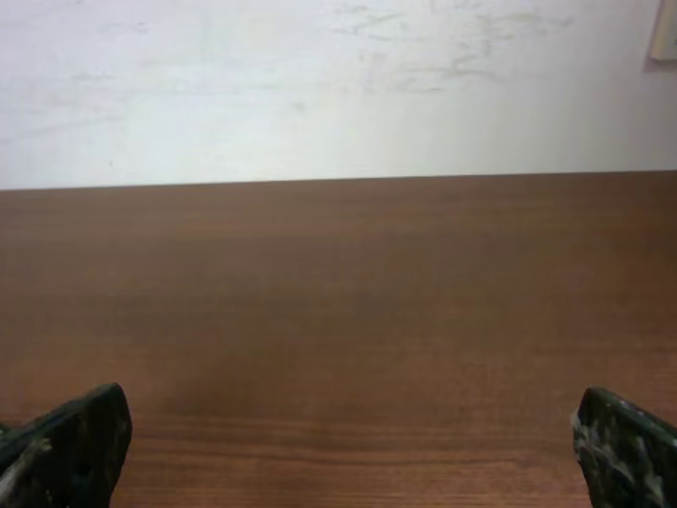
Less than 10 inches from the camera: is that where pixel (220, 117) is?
No.

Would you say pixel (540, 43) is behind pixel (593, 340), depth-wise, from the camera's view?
Yes.

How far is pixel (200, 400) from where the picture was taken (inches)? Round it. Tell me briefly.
The scene depth at pixel (200, 400) is 12 inches.

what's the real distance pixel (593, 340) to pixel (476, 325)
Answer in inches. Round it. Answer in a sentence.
The actual distance between pixel (593, 340) and pixel (476, 325) is close to 3 inches.

